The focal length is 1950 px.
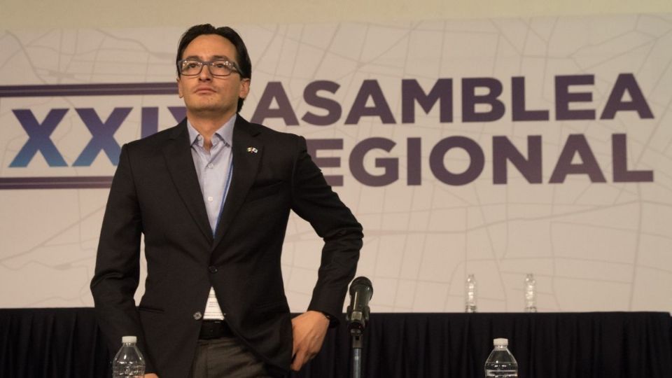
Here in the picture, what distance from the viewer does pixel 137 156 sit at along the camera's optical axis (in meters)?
4.82

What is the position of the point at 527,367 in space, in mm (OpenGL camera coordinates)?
(927, -866, -9430)

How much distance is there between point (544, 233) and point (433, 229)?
2.27 ft

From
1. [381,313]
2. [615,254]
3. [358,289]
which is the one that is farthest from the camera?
[615,254]

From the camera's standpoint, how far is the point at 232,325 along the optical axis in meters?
4.46

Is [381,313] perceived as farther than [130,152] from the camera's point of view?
Yes

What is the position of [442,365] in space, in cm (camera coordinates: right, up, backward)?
(52, -87, -958)

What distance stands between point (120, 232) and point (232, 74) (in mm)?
560

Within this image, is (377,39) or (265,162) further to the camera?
(377,39)

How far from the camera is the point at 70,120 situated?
12.9 metres

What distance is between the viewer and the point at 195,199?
4.64 m

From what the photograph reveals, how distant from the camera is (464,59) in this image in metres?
12.5

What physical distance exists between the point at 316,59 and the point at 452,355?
11.5 ft

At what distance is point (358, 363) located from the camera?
4.46 metres

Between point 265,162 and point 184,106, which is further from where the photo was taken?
point 184,106

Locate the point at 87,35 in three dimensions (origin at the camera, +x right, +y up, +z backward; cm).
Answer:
(-167, 103, -1303)

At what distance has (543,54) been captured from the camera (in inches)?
487

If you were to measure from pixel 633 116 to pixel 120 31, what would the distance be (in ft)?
11.3

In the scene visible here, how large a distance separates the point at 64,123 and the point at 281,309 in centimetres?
836

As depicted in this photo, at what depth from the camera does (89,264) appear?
1255cm

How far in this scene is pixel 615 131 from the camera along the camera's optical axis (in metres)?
12.2

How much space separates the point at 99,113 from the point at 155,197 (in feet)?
27.2

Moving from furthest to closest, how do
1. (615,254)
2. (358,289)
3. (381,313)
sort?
1. (615,254)
2. (381,313)
3. (358,289)
